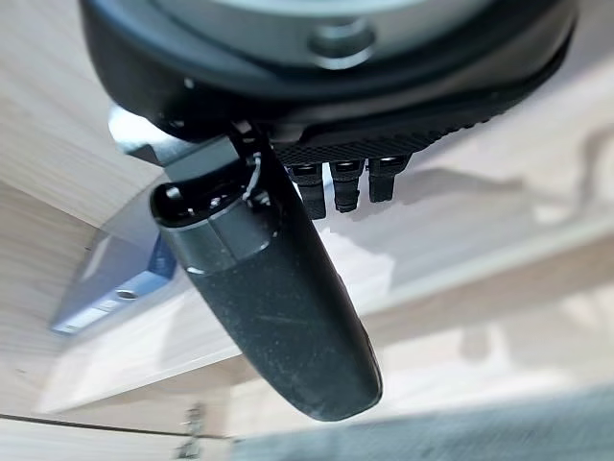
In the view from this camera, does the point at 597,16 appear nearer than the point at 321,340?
No

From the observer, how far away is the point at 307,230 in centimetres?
6.8

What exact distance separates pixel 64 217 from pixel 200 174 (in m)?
0.628

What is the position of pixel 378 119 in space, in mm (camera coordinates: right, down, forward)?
(15, -24, 58)

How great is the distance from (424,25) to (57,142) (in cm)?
56.7

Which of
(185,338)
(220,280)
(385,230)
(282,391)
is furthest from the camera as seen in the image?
(185,338)

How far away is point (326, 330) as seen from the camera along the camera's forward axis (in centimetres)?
7.6

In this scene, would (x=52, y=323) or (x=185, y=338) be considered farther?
(x=52, y=323)

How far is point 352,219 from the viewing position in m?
0.200

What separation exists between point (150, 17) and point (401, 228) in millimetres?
154

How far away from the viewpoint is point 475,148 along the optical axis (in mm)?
174

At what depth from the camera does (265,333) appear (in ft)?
0.239

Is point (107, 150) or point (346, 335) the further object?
point (107, 150)

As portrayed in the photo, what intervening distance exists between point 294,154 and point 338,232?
130mm

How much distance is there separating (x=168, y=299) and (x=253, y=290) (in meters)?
0.284

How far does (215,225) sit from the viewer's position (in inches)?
2.29

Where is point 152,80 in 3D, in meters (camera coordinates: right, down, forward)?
(-0.025, -0.026, 0.047)

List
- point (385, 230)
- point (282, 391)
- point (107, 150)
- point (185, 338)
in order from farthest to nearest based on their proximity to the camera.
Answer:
point (107, 150) → point (185, 338) → point (385, 230) → point (282, 391)

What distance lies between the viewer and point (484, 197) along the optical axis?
0.159 meters

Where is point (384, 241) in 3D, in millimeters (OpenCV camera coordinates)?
(47, 2, 172)

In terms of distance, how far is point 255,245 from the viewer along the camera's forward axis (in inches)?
2.39

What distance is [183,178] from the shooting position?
0.203 ft

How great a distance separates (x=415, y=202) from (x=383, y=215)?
2.1 centimetres
